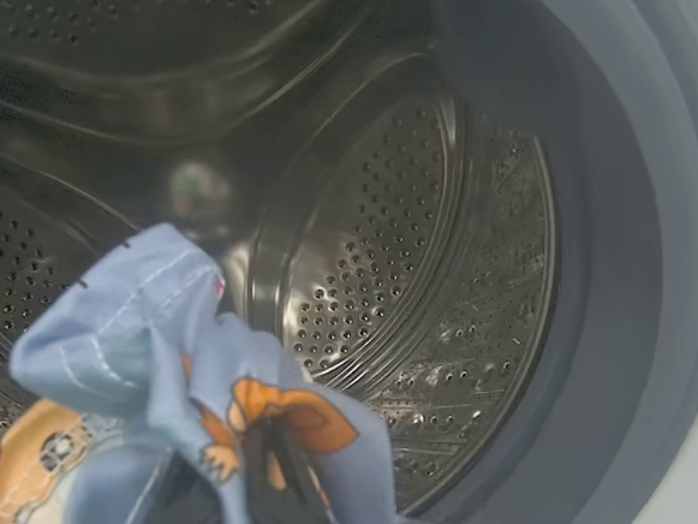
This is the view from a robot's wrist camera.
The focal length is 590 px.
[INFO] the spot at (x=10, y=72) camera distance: 0.36 meters.
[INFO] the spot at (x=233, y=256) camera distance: 0.47 meters.
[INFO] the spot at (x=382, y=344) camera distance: 0.55 meters.
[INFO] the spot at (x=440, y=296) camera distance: 0.54 meters.
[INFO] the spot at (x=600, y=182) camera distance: 0.19 meters.
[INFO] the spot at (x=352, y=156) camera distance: 0.48 meters.
